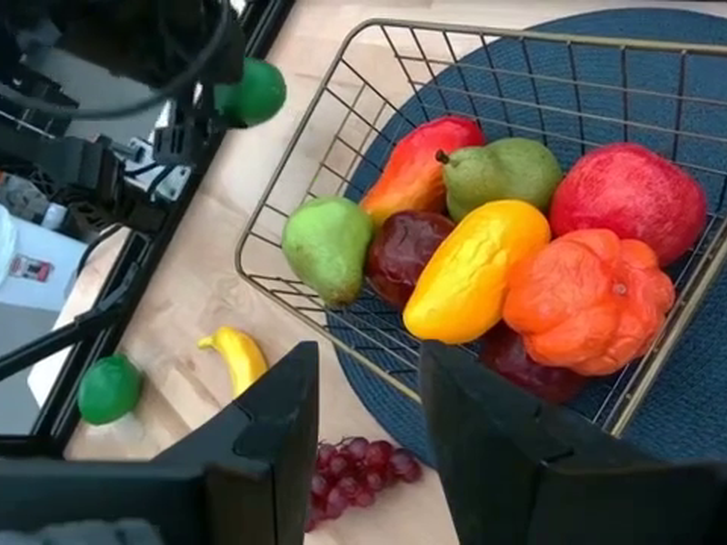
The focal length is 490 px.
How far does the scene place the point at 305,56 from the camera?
599 mm

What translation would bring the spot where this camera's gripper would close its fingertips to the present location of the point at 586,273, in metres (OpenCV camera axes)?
(0.108, -0.019, 0.139)

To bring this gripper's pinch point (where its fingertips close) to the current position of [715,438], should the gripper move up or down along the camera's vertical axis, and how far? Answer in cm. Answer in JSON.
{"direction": "down", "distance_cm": 7.7}

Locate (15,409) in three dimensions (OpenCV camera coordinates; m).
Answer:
(-1.794, 0.708, 2.351)

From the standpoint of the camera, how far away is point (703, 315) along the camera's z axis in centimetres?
31.9

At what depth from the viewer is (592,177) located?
0.986ft

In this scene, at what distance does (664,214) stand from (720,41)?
0.538 feet

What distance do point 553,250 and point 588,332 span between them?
44 mm

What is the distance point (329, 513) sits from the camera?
0.381 metres

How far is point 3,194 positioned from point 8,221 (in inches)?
24.28

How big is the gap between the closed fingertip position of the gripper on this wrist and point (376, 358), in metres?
0.325

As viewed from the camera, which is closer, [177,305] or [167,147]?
[167,147]

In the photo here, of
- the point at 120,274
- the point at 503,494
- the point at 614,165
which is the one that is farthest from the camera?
the point at 120,274

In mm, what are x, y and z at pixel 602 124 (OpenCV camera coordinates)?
(176, -110, 380)

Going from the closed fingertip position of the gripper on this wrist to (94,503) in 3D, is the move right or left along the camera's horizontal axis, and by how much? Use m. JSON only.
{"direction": "left", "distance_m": 0.020}

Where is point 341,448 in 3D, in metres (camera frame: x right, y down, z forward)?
(-0.019, 0.145, 0.399)

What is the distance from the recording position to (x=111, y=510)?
34 millimetres

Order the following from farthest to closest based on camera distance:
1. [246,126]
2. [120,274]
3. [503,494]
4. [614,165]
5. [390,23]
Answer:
[120,274] → [246,126] → [390,23] → [614,165] → [503,494]

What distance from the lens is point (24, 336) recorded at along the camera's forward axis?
2.571 m

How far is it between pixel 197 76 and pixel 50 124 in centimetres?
327.2

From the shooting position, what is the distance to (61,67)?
334.6cm

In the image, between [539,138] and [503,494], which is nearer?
[503,494]

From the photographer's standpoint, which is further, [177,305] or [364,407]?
[177,305]

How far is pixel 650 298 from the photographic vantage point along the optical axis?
252mm

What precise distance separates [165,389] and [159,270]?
166mm

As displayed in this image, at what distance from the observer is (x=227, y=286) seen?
0.560 metres

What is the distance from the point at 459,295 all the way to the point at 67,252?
2464 millimetres
